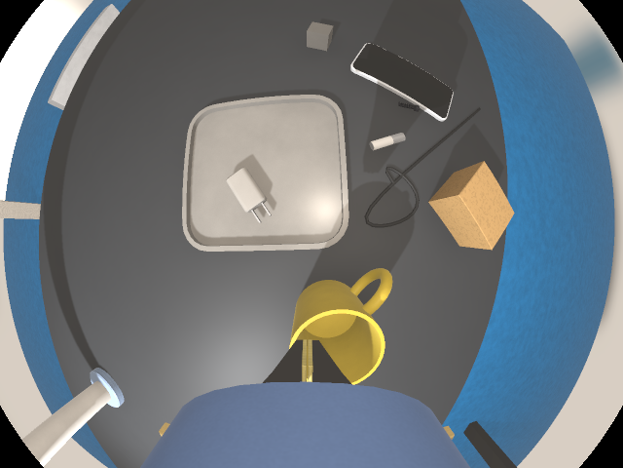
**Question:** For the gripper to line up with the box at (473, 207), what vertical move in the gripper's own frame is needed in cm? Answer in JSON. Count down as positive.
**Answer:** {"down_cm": -9.3}

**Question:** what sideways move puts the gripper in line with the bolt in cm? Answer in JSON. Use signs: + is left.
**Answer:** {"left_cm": -12.7}

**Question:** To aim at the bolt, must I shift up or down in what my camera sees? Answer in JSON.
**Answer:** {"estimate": "up"}

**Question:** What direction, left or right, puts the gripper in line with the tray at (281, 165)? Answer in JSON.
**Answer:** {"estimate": "left"}

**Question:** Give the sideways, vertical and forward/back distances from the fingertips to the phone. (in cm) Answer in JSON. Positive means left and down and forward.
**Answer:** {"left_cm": -12.6, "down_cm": -26.7, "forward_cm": 10.8}

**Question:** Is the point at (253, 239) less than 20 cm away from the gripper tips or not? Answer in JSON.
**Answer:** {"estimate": true}

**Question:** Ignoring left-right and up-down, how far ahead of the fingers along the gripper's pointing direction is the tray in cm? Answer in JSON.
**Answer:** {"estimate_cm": 11.3}

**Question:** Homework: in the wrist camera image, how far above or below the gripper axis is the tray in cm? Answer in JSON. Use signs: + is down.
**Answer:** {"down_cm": -14.0}

